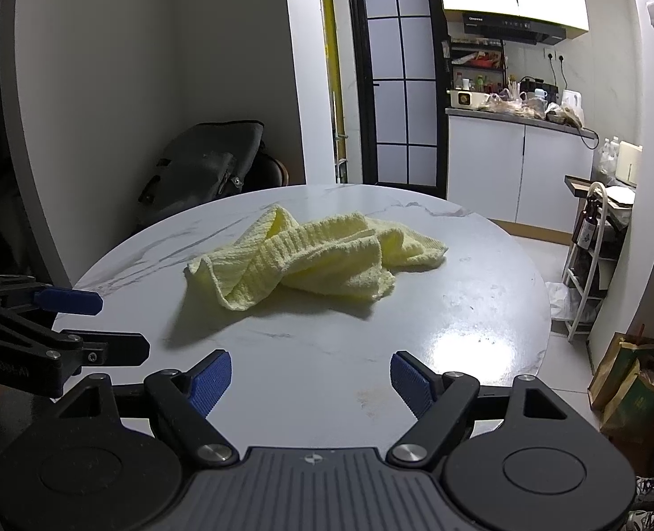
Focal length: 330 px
Input: What's the distance from my viewpoint to the kitchen counter seen at (518, 119)?
A) 1.58 meters B) 2.23 meters C) 3.14 meters
Output: A
Input: Can you tell how far point (404, 50) is from the camera?
A) 4.05 meters B) 2.10 meters
Output: B
Input: How far from the camera would you say point (490, 103) is?
A) 1.68 meters B) 2.64 meters
Output: A
Input: Any idea how far point (171, 52) is from the kitchen counter seen at (518, 119)?
A) 5.44 meters B) 3.13 meters C) 1.80 meters
Output: C
Input: camera to point (380, 147) distance pls
A) 2.60 meters B) 0.56 meters C) 0.94 meters D) 1.56 meters
Output: A
Input: For point (264, 94) and point (147, 242), which is farther from the camera?
A) point (264, 94) B) point (147, 242)
Output: A
